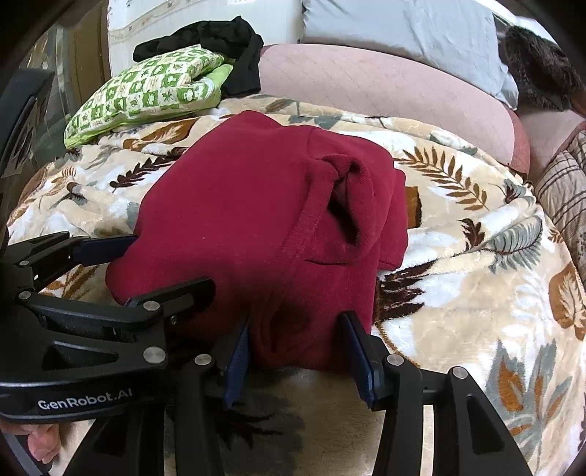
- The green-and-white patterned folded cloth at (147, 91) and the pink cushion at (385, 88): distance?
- About 49.1 centimetres.
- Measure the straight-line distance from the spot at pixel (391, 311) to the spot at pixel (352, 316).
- About 4.4 centimetres.
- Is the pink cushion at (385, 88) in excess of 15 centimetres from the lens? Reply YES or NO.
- YES.
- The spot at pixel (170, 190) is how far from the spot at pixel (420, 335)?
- About 19.9 centimetres.
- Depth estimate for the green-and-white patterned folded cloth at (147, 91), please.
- About 29.6 centimetres.
